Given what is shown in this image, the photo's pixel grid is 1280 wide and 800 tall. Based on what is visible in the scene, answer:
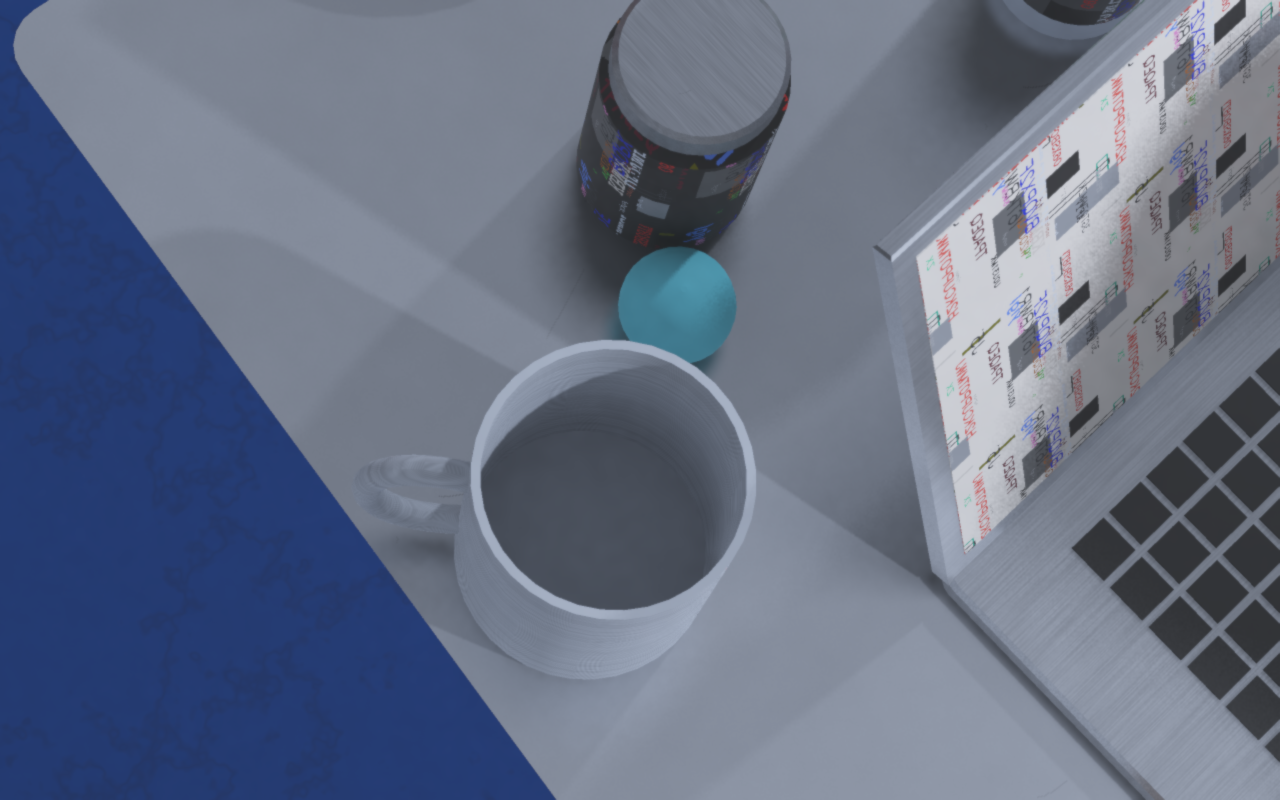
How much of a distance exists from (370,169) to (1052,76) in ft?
0.826

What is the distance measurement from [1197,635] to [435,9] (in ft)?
1.150

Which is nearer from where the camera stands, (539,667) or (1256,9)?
(1256,9)

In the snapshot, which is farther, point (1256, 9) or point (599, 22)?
point (599, 22)

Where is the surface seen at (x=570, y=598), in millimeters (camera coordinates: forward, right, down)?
(1125, -24, 68)

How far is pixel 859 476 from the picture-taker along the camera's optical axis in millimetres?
1151

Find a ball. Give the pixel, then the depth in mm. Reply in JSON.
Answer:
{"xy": [678, 303], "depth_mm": 1117}

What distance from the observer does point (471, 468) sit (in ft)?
3.351

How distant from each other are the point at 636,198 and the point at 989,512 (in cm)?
16.2

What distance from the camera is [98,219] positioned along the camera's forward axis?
6.662ft

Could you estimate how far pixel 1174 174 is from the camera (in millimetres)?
1057

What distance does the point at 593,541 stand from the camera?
113.1 cm

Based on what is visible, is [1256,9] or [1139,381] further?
[1139,381]

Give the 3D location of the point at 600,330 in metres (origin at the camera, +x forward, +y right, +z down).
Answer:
(1.154, -0.014, -0.025)

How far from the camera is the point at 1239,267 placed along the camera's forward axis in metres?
1.145

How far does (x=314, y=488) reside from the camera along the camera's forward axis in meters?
2.002

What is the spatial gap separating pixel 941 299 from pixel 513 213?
0.729ft

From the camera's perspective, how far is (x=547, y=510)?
3.715ft
